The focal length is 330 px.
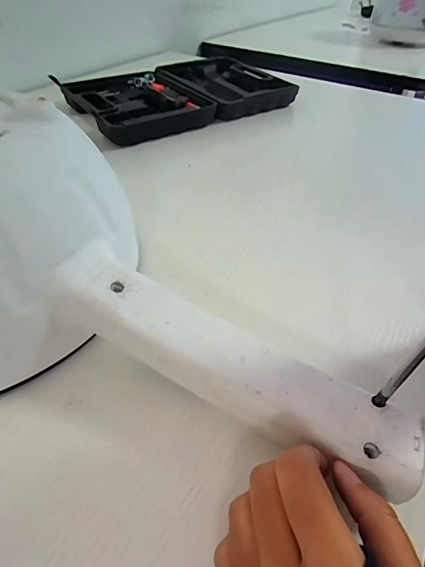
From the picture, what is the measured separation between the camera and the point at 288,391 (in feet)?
0.558

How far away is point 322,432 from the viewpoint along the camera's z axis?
0.525 ft

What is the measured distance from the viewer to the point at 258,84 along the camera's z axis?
59.4 centimetres

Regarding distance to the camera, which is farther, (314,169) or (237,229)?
(314,169)

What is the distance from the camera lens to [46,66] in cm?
122.7

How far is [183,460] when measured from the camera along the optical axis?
0.179 meters

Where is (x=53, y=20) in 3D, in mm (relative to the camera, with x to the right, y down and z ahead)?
(-523, -862, 1090)

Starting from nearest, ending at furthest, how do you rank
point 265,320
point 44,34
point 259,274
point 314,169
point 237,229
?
1. point 265,320
2. point 259,274
3. point 237,229
4. point 314,169
5. point 44,34

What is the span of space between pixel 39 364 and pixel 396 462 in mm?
198

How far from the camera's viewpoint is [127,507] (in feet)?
0.542

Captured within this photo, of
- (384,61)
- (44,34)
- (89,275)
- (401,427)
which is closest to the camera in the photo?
(401,427)

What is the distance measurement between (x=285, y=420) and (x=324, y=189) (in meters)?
0.838

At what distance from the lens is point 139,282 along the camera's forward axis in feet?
0.651

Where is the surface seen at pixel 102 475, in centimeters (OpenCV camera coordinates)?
(-5.8, 10.0, 17.4)

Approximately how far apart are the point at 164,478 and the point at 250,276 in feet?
0.532

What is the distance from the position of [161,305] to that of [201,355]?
0.124 feet

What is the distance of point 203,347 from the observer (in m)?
0.181

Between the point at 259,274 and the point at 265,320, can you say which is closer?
the point at 265,320

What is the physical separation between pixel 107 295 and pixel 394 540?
16.9cm

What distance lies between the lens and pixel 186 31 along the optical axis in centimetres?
101.8

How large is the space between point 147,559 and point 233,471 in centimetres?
5.4

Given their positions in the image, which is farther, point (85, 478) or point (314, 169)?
point (314, 169)

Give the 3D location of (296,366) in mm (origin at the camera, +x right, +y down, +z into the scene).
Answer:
(46, 45, 180)
